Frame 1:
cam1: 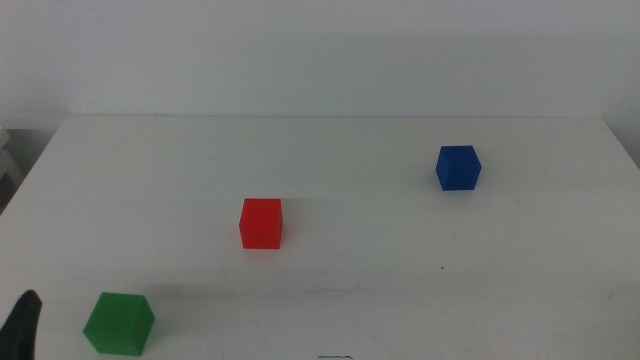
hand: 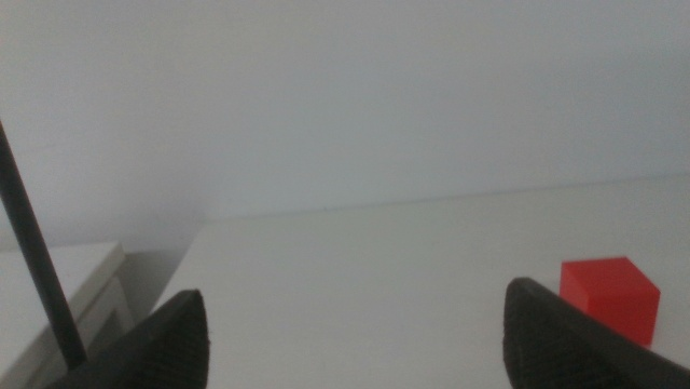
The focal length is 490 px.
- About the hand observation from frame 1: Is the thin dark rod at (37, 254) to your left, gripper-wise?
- Yes
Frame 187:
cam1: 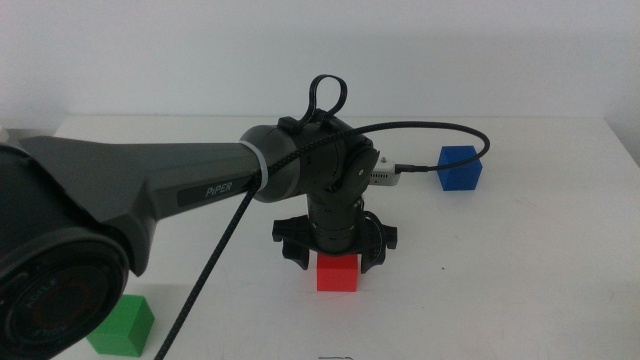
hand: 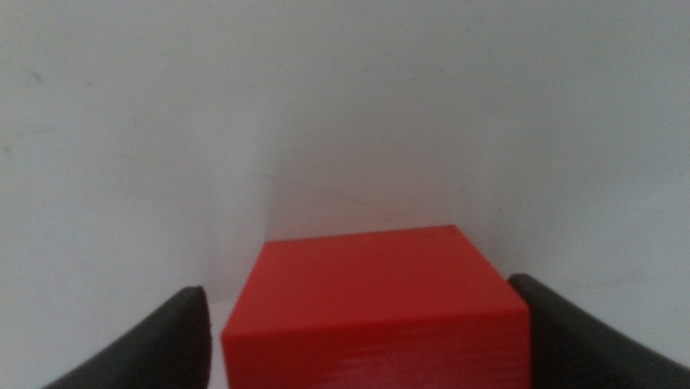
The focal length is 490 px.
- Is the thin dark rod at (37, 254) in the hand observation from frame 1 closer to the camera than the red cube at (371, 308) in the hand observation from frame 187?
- No
